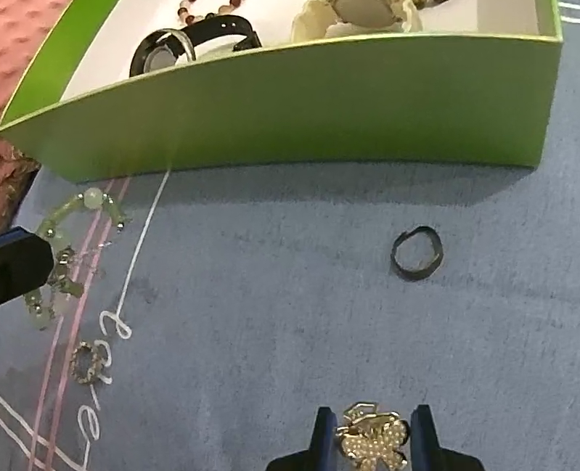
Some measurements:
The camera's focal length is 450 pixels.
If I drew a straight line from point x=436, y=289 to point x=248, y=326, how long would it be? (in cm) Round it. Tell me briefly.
Looks like 8 centimeters.
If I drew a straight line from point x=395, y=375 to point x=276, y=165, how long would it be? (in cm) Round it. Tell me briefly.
Looks like 11 centimeters.
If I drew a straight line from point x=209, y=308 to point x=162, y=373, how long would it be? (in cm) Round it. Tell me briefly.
Looks like 4 centimeters.
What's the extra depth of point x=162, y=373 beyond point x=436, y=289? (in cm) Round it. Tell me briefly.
3 centimeters farther.
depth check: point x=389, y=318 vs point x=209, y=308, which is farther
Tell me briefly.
Probably point x=209, y=308.
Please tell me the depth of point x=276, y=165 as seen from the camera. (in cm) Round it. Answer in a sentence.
It's about 21 centimeters away.
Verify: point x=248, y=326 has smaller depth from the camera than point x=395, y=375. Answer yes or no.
no
